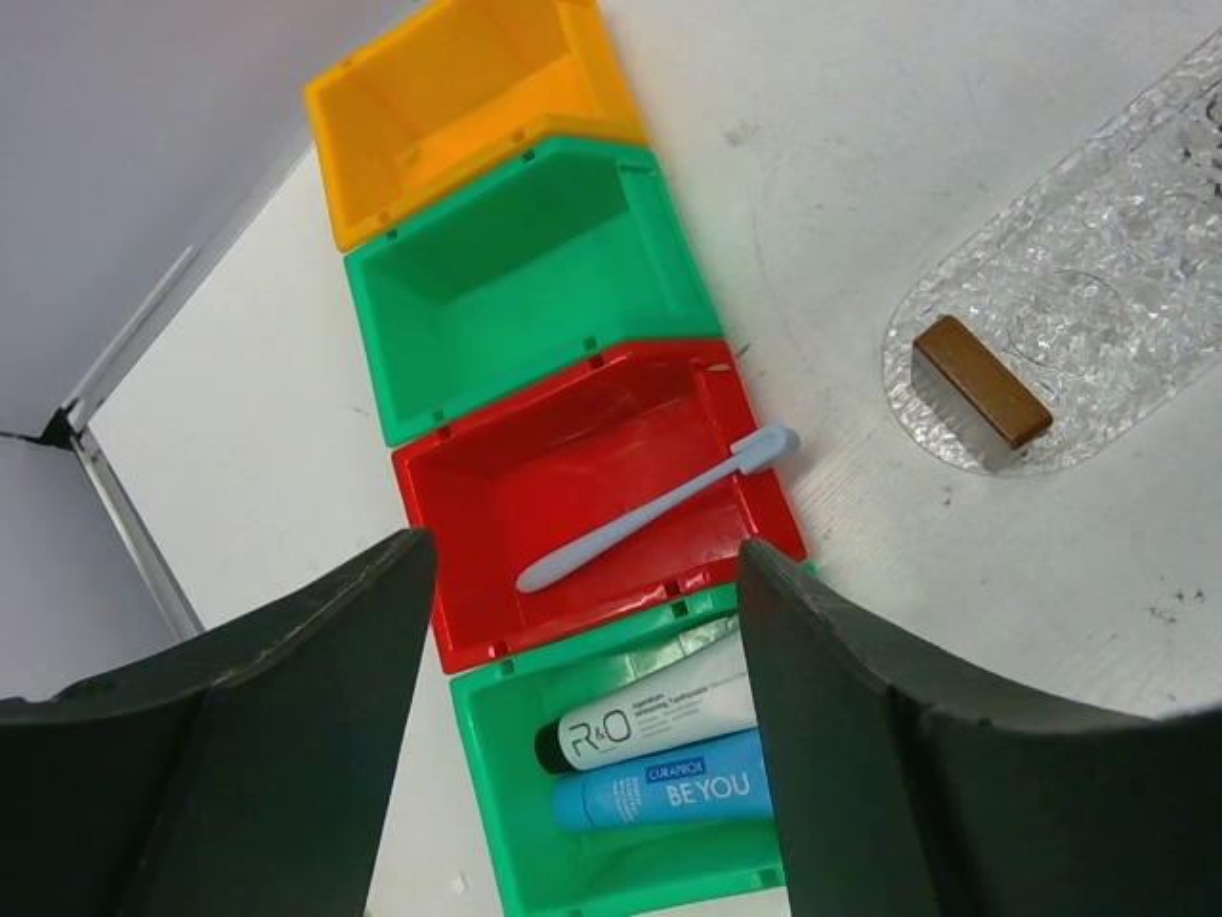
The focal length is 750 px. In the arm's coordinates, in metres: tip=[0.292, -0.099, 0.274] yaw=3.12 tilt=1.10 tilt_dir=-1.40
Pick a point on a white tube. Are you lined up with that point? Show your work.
White tube: at (697, 698)
Going straight down, the gripper lands at: (782, 584)
Offset right in the image: about -0.035 m
Offset up in the image: about -0.054 m
Image right, in the arm's axes = (cos(yaw), sin(yaw)) = (cos(3.12), sin(3.12)) = (-1.000, 0.022)
Image up, in the arm's axes = (-sin(yaw), cos(yaw)) = (-0.022, -1.000)
Move = offset right * image right + offset up * image up = -0.035 * (-1.000, 0.022) + (-0.054) * (-0.022, -1.000) = (0.036, 0.053) m
Goal = tip + move = (0.292, -0.099) + (0.036, 0.053) = (0.328, -0.046) m
Distance to move = sqrt(0.036^2 + 0.053^2) = 0.064 m
Lined up (within 0.02 m)? 0.064 >= 0.02, so no
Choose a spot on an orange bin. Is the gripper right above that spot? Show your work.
Orange bin: at (472, 81)
Going straight down, the gripper lands at: (782, 584)
Offset right in the image: about -0.180 m
Offset up in the image: about 0.317 m
Image right, in the arm's axes = (cos(yaw), sin(yaw)) = (cos(3.12), sin(3.12)) = (-1.000, 0.022)
Image up, in the arm's axes = (-sin(yaw), cos(yaw)) = (-0.022, -1.000)
Move = offset right * image right + offset up * image up = -0.180 * (-1.000, 0.022) + 0.317 * (-0.022, -1.000) = (0.173, -0.321) m
Goal = tip + move = (0.292, -0.099) + (0.173, -0.321) = (0.465, -0.420) m
Distance to move = sqrt(0.173^2 + (-0.321)^2) = 0.365 m
Lined up (within 0.02 m)? 0.365 >= 0.02, so no
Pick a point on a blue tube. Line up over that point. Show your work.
Blue tube: at (707, 782)
Going straight down, the gripper lands at: (782, 584)
Offset right in the image: about -0.031 m
Offset up in the image: about -0.092 m
Image right, in the arm's axes = (cos(yaw), sin(yaw)) = (cos(3.12), sin(3.12)) = (-1.000, 0.022)
Image up, in the arm's axes = (-sin(yaw), cos(yaw)) = (-0.022, -1.000)
Move = offset right * image right + offset up * image up = -0.031 * (-1.000, 0.022) + (-0.092) * (-0.022, -1.000) = (0.033, 0.091) m
Goal = tip + move = (0.292, -0.099) + (0.033, 0.091) = (0.325, -0.008) m
Distance to move = sqrt(0.033^2 + 0.091^2) = 0.097 m
Lined up before the move (within 0.02 m)? 0.097 >= 0.02, so no
